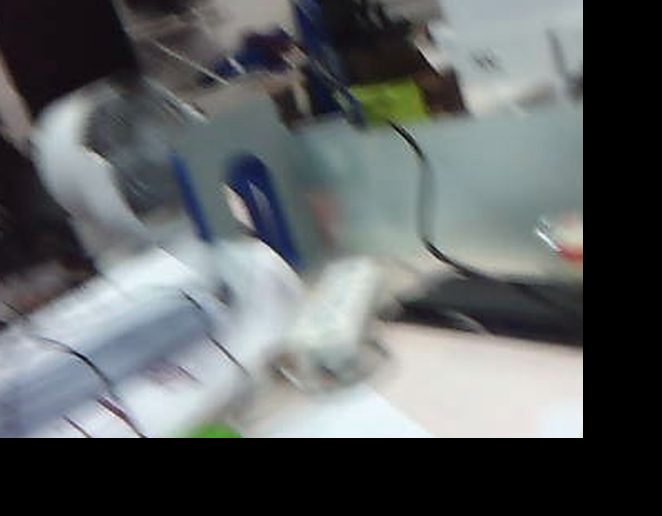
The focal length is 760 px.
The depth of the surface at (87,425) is 72.8 cm.
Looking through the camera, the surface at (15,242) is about 144.2 cm away.
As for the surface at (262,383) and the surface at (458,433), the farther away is the surface at (262,383).
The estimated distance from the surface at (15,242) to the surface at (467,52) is 88.5 cm.
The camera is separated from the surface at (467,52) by 102.7 cm.
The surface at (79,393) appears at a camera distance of 77.2 cm.
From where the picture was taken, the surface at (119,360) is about 78.5 cm away.
